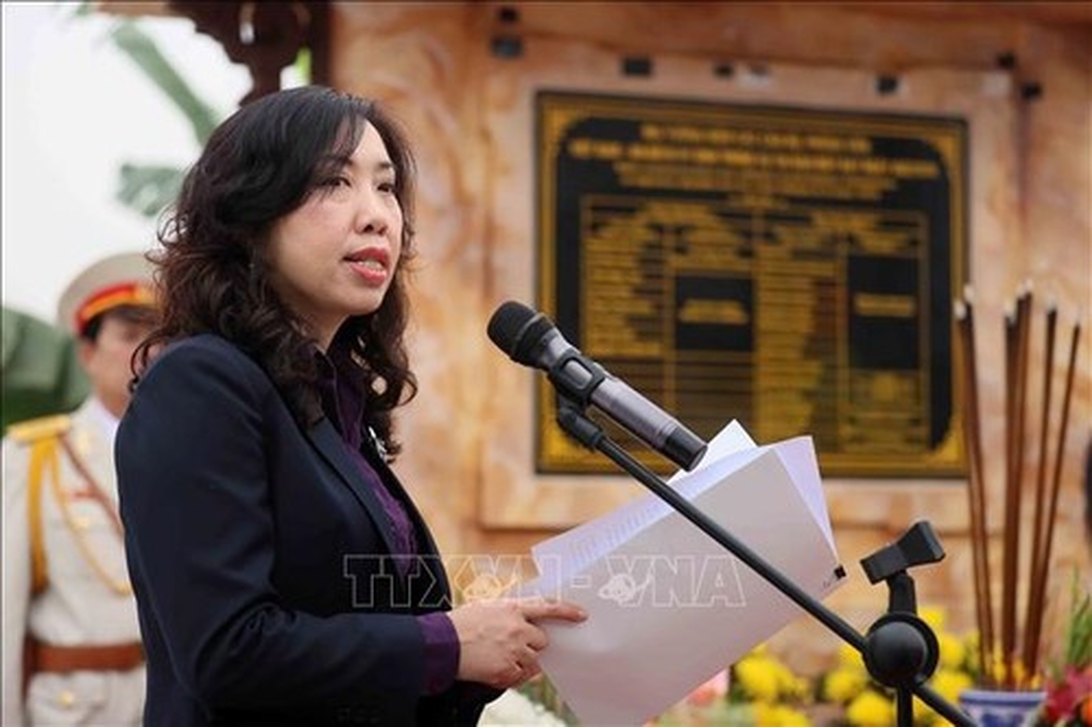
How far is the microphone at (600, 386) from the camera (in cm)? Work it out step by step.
Edge pixels: (493, 312), (692, 468)
Real size parallel to the image plane ≈ 27.7 cm
Size in the image = √((692 − 493)² + (468 − 312)²) = 253 px
Focal length ≈ 3710 px
Depth = focal length × real size ÷ size in the image = 3710 × 27.7 ÷ 253 = 406.2 cm
